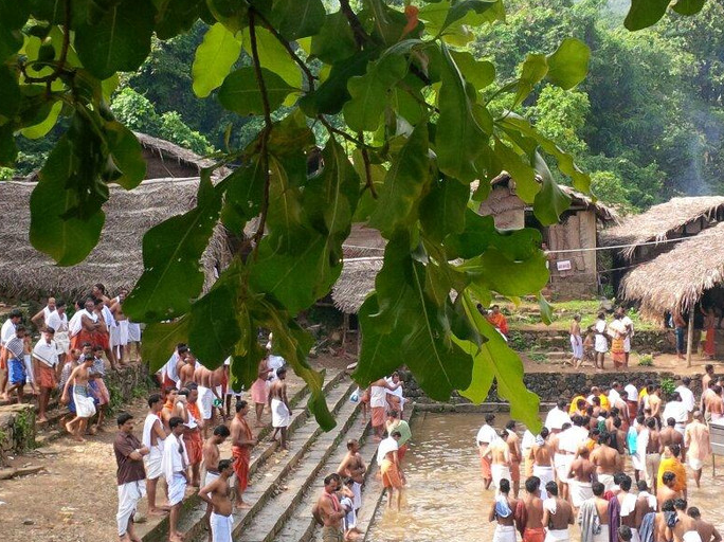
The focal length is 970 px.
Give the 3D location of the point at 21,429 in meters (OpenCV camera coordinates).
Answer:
(-3.75, 1.74, 10.68)

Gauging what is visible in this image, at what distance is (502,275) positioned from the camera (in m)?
1.61

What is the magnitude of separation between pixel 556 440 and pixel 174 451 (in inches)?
205

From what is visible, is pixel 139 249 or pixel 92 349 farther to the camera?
pixel 139 249

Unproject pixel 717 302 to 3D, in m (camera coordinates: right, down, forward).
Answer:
(7.92, 0.68, 21.91)

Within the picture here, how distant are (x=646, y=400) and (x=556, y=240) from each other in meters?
10.1

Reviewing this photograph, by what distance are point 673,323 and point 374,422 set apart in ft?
27.9

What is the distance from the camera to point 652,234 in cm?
2308

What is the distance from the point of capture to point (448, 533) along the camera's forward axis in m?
11.7

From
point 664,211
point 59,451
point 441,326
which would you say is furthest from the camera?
point 664,211

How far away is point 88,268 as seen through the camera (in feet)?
57.5

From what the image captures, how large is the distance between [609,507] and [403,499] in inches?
140

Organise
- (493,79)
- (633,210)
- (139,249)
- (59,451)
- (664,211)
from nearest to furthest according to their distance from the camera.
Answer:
(493,79), (59,451), (139,249), (664,211), (633,210)

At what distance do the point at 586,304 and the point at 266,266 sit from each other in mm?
21771

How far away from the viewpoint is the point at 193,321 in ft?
5.36

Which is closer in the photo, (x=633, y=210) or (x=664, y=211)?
(x=664, y=211)

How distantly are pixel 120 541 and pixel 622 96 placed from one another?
95.9ft

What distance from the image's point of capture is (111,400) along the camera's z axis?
13316mm

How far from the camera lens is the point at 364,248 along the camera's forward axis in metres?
21.9

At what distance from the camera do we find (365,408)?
16975 millimetres

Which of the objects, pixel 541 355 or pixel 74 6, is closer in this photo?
pixel 74 6

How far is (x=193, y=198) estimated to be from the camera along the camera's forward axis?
56.3ft

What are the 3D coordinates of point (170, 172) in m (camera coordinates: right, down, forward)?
(-4.38, -2.27, 21.94)
